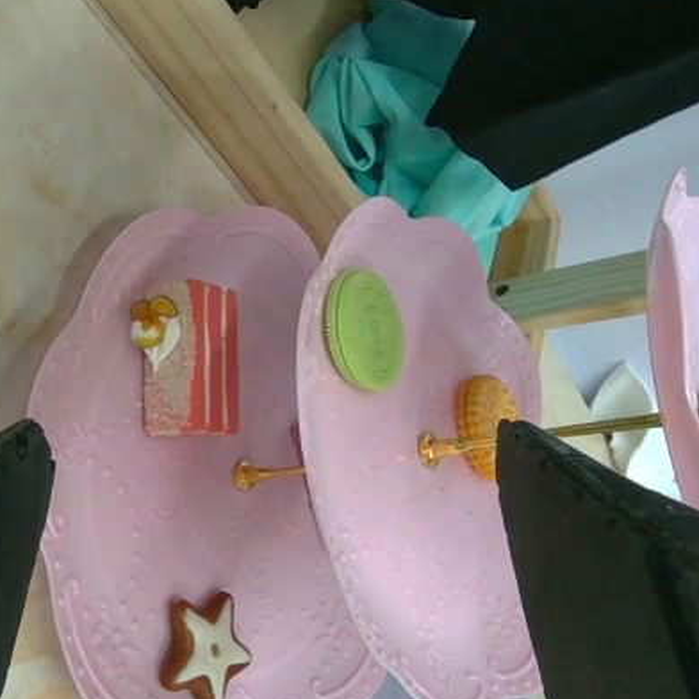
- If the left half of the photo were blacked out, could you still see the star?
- no
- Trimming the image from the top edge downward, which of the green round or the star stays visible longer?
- the star
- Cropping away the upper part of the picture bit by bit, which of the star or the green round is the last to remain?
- the star
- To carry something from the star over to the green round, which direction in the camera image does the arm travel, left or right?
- right
